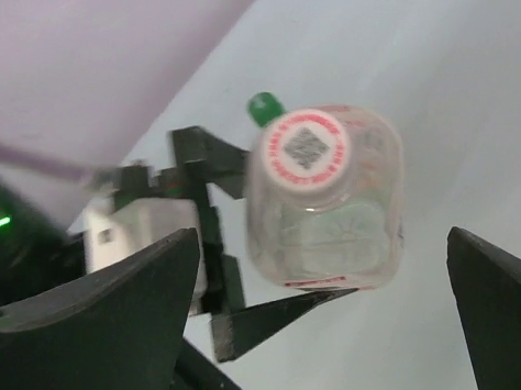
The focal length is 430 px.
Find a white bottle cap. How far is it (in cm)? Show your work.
Location: (306, 145)
Edge pixels: (265, 132), (347, 173)
Apparent span = sqrt((347 - 265)**2 + (173 - 132)**2) = 92 px
Actual span ~ 3.1 cm
Distance from the camera = focal length * actual span / apparent span = 430 * 3.1 / 92 = 14.5 cm
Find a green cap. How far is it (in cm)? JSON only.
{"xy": [265, 107], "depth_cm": 41.1}
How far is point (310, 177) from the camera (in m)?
0.142
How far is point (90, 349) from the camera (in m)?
0.082
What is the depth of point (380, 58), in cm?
61.5
